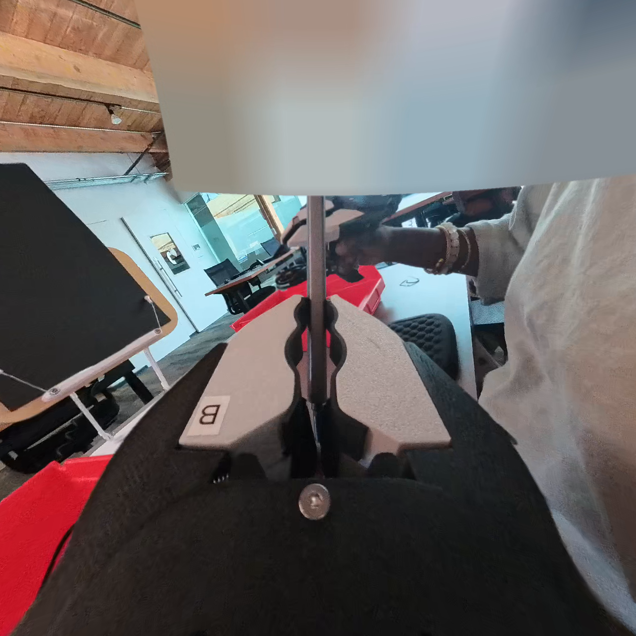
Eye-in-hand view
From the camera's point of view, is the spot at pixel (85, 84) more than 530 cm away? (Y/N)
N
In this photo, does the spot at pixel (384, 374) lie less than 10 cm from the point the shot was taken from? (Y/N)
Y
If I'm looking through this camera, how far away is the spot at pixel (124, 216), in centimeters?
463.5 cm
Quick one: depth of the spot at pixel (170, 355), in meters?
4.603 m
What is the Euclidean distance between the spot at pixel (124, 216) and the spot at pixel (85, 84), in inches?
84.9 in
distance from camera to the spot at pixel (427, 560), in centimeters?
4.2 cm
